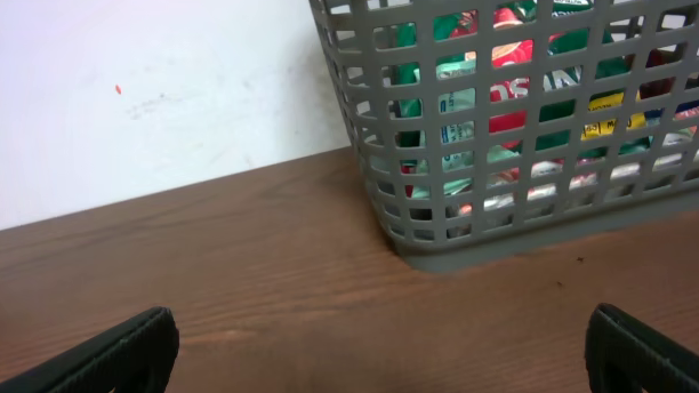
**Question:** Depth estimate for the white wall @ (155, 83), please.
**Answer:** Approximately 53.3cm

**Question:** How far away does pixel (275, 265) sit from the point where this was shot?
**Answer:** Approximately 39.3cm

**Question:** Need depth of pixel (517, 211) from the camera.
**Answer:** Approximately 30.4cm

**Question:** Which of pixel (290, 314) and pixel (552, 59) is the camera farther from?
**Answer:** Pixel (290, 314)

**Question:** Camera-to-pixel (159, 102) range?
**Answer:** Approximately 54.6cm

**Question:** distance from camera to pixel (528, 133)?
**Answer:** Approximately 26.0cm

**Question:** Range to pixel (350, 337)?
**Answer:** Approximately 29.7cm

